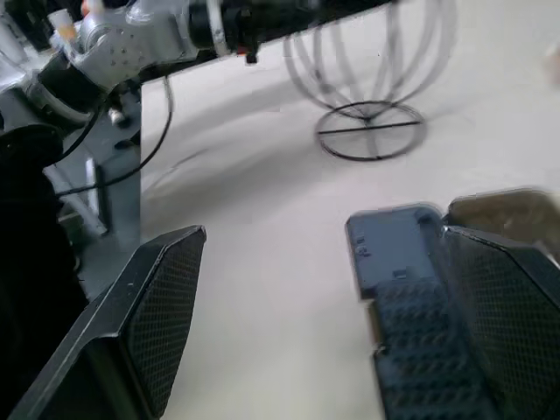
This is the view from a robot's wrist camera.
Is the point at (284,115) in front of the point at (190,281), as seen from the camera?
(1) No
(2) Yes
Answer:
1
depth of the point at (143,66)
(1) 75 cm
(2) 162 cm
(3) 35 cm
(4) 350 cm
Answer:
3
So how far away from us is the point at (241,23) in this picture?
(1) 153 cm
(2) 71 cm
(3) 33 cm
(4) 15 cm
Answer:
3
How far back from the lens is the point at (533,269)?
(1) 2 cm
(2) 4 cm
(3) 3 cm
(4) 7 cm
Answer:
4
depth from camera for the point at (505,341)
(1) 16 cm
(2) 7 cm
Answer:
2
